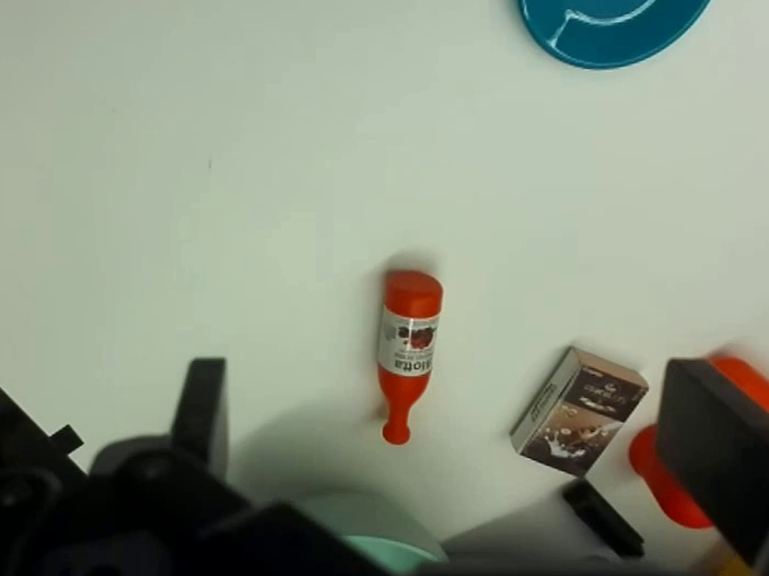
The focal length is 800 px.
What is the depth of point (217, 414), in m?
0.13
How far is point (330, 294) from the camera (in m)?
0.48
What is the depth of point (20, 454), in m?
1.56
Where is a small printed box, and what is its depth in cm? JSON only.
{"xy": [574, 416], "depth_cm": 49.7}
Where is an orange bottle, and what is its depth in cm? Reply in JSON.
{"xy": [409, 285], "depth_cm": 46.3}
